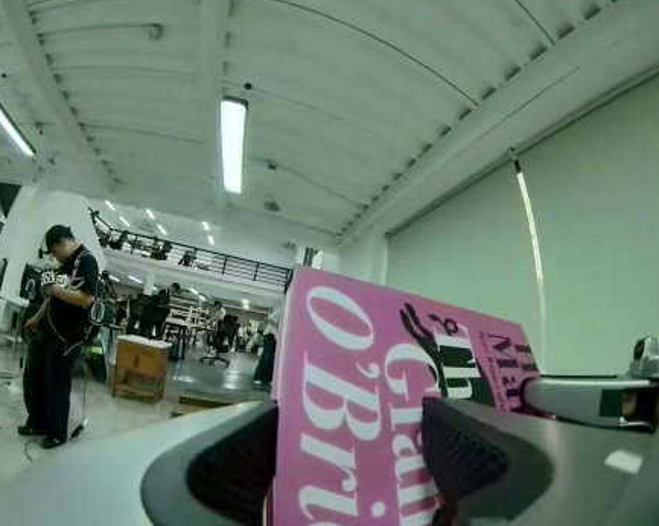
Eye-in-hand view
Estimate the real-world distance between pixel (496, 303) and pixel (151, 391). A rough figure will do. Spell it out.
Three hundred eighty-five centimetres
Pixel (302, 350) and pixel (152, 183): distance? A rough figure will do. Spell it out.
Four hundred eight centimetres
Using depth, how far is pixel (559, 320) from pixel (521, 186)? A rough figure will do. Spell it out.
Ninety-five centimetres
